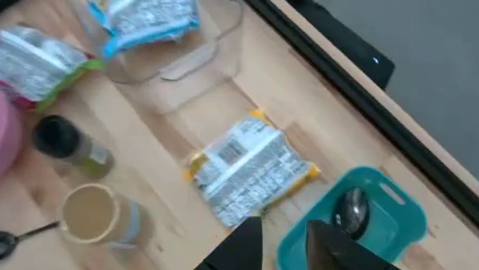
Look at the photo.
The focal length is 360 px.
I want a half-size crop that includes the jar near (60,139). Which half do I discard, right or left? right
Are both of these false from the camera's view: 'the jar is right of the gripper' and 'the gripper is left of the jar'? yes
